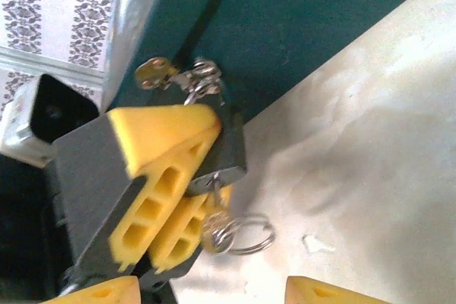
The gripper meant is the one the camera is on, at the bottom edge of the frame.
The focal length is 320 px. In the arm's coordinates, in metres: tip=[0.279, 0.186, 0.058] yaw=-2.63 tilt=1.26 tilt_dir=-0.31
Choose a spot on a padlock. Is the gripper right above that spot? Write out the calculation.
Padlock: pixel (225, 148)
Spot straight below the gripper: (338, 288)
Offset right in the picture ≈ -0.007 m
Offset up in the picture ≈ 0.050 m
Picture right, in the arm's axes = (cos(yaw), sin(yaw)) = (cos(-2.63), sin(-2.63)) = (-0.872, -0.490)
Picture up, in the arm's axes = (-sin(yaw), cos(yaw)) = (0.490, -0.872)
Move = offset right · picture right + offset up · picture up = -0.007 · (-0.872, -0.490) + 0.050 · (0.490, -0.872) = (0.031, -0.040) m
Goal = tip + move = (0.279, 0.186) + (0.031, -0.040) = (0.310, 0.146) m
Distance to move = √(0.031² + (-0.040)²) = 0.051 m
Lined up (within 0.02 m)? 0.051 ≥ 0.02, so no
